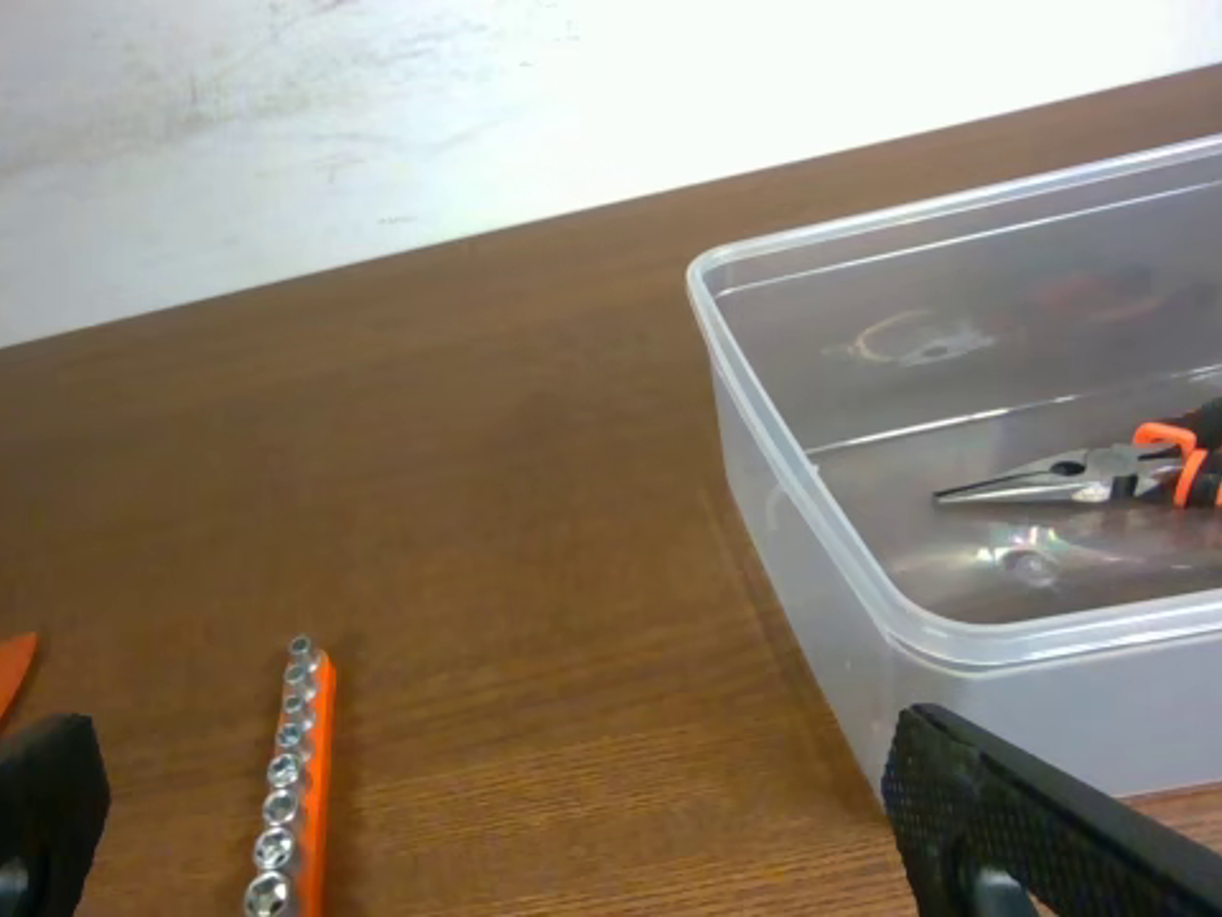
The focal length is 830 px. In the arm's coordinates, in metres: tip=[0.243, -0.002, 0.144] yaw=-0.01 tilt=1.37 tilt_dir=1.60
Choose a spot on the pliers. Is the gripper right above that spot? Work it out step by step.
Pliers: pixel (1169, 462)
Spot straight below the gripper: below the picture
Gap right in the picture ≈ 0.215 m
Gap up in the picture ≈ 0.176 m
Picture right, in the arm's axes = (cos(yaw), sin(yaw)) = (cos(-0.01), sin(-0.01)) = (1.000, -0.010)
Picture up, in the arm's axes = (-sin(yaw), cos(yaw)) = (0.010, 1.000)
Move = gap right × picture right + gap up × picture up = 0.215 × (1.000, -0.010) + 0.176 × (0.010, 1.000) = (0.217, 0.174) m
New position = tip + move = (0.243, -0.002) + (0.217, 0.174) = (0.460, 0.172) m
Distance to move = √(0.217² + 0.174²) = 0.278 m
Lined up (within 0.02 m)? 0.278 ≥ 0.02, so no
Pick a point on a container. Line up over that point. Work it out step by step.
Container: pixel (953, 334)
Spot straight below the gripper: below the picture
Gap right in the picture ≈ 0.158 m
Gap up in the picture ≈ 0.228 m
Picture right, in the arm's axes = (cos(yaw), sin(yaw)) = (cos(-0.01), sin(-0.01)) = (1.000, -0.010)
Picture up, in the arm's axes = (-sin(yaw), cos(yaw)) = (0.010, 1.000)
Move = gap right × picture right + gap up × picture up = 0.158 × (1.000, -0.010) + 0.228 × (0.010, 1.000) = (0.160, 0.226) m
New position = tip + move = (0.243, -0.002) + (0.160, 0.226) = (0.403, 0.224) m
Distance to move = √(0.160² + 0.226²) = 0.277 m
Already lined up (within 0.02 m)? 0.277 ≥ 0.02, so no
